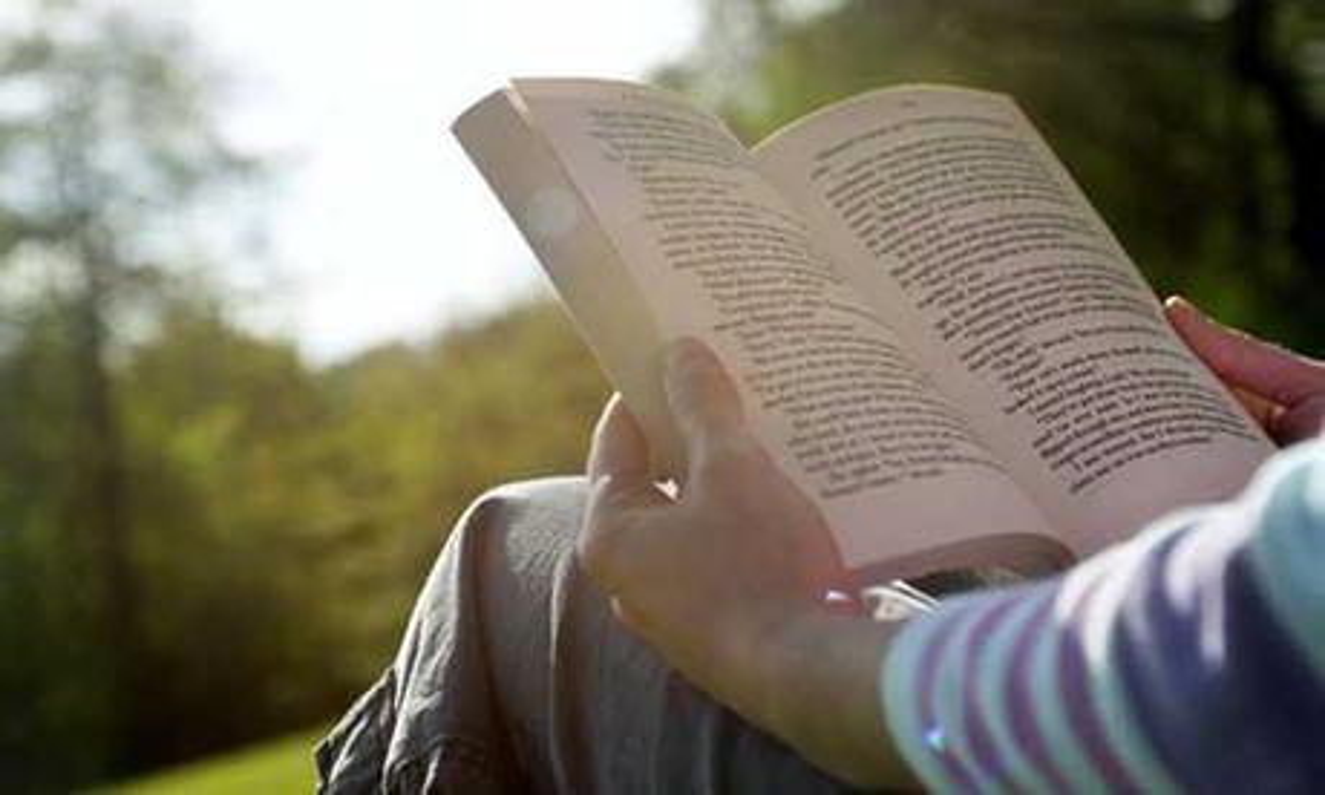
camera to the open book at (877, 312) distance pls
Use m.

About 1.13 m from the camera.

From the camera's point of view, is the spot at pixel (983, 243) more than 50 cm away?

Yes.

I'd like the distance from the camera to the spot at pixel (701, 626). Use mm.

Close to 971 mm.

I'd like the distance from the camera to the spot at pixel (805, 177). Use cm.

Maybe 117 cm.

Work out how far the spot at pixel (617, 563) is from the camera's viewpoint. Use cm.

The camera is 100 cm from the spot at pixel (617, 563).

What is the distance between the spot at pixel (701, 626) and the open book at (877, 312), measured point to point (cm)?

About 18 cm apart.

